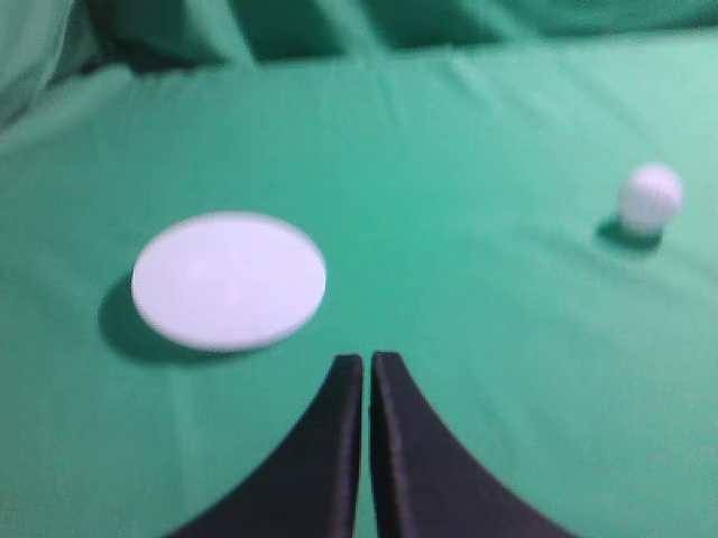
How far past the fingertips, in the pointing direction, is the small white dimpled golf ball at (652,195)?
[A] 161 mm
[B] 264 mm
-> B
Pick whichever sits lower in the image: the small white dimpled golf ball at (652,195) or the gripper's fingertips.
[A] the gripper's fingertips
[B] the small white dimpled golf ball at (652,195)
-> A
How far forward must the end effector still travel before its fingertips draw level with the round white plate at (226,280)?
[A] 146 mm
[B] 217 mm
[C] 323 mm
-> B
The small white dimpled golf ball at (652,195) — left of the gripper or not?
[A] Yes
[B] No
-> B
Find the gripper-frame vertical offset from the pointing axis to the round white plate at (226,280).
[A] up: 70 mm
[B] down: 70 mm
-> B
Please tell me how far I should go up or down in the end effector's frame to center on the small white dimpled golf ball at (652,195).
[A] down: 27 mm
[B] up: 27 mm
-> A
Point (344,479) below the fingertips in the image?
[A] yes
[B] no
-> A
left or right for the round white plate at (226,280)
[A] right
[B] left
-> B
